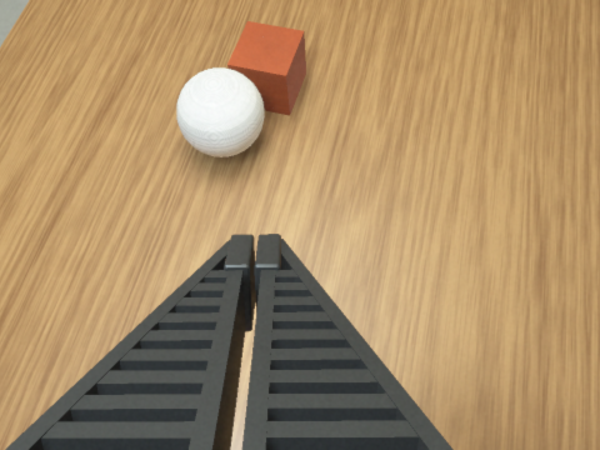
**What's the depth of the block @ <271, 64> in this frame?
(A) 0.658 meters (B) 0.991 meters (C) 0.436 meters**
C

**For the log: distance between point <523, 88> and the ball @ <220, 113>?
(A) 0.400 meters (B) 0.252 meters**
B

**what depth is point <209, 179> at
(A) 0.447 meters (B) 0.284 meters**
A

**I need to know which of the ball @ <220, 113> and point <523, 88> is farther from the camera.
(A) point <523, 88> (B) the ball @ <220, 113>**
A

**Do you think point <118, 85> or point <219, 100> is closer to the camera?
(A) point <118, 85> (B) point <219, 100>**
B

**how far the block @ <271, 64> from point <209, 179>
(A) 0.101 meters (B) 0.238 meters (C) 0.155 meters (D) 0.366 meters**
A

